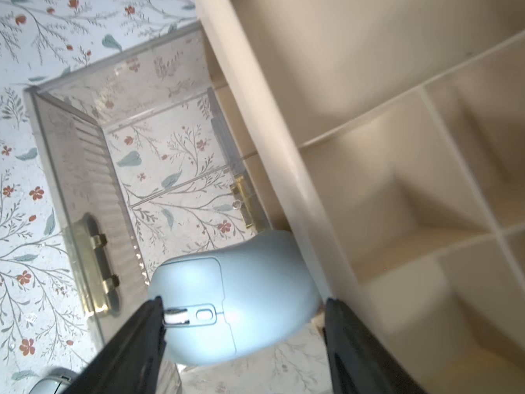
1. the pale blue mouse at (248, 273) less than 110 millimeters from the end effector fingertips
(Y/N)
Y
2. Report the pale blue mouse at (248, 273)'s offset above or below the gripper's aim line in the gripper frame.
27 millimeters down
